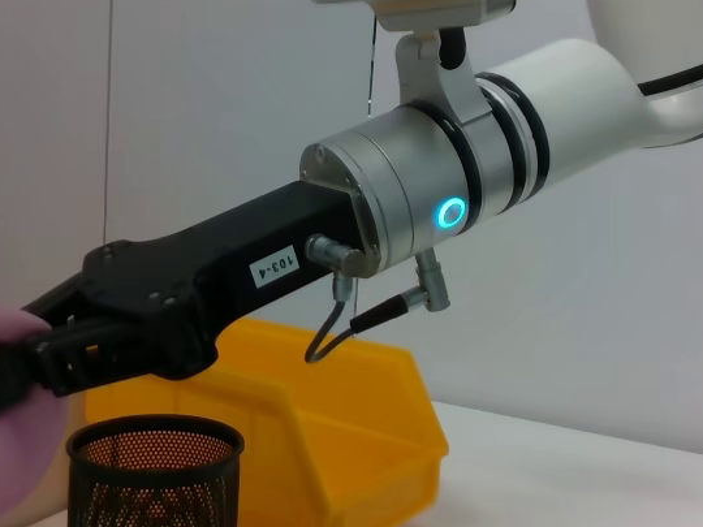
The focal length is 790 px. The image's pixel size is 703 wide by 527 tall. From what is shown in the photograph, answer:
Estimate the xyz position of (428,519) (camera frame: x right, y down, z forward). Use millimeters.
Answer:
(55, 182, 569)

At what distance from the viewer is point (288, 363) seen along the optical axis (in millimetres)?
592

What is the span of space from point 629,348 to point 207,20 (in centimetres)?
51.2

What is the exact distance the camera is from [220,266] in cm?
28.5

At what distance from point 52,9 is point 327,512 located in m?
0.345

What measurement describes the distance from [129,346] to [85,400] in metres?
0.292

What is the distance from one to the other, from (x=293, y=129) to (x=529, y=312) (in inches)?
12.41

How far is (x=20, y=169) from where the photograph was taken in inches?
18.92

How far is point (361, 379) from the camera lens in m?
0.558

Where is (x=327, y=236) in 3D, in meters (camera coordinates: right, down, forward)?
(-0.009, -0.010, 0.302)

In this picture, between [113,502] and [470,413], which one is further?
[470,413]

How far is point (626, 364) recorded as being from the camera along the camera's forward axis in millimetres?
810

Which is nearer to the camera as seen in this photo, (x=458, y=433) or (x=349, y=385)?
(x=349, y=385)

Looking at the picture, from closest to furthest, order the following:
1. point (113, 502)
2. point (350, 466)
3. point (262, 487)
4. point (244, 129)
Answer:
point (113, 502) → point (262, 487) → point (350, 466) → point (244, 129)

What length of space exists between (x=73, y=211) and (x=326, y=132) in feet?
1.150

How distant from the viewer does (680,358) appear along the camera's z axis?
790mm

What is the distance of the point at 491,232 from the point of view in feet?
2.808

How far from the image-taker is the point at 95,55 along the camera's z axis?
0.525 m

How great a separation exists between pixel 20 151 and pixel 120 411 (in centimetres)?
17.6

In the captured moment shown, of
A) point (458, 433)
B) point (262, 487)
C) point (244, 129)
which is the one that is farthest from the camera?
point (458, 433)

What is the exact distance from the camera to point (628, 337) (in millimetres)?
808

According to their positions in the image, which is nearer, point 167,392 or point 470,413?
point 167,392

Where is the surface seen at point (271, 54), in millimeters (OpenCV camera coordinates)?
(-72, -189, 711)
